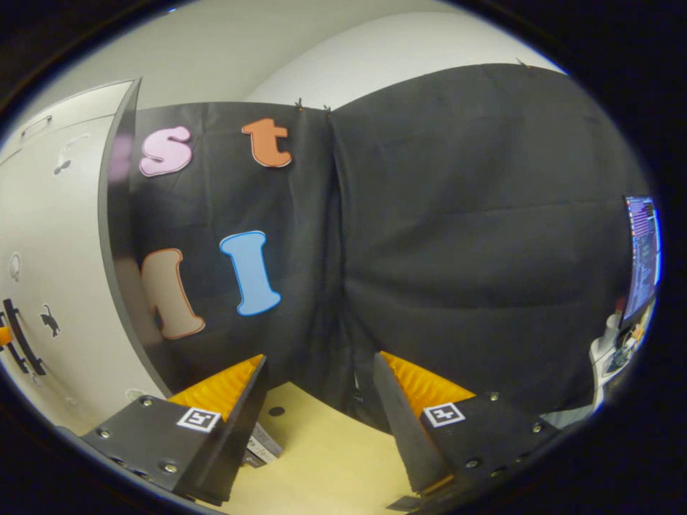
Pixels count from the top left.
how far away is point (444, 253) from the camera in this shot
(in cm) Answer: 66.8 cm
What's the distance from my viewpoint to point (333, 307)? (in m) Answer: 0.910 m
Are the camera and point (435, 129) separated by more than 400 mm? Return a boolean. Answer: true
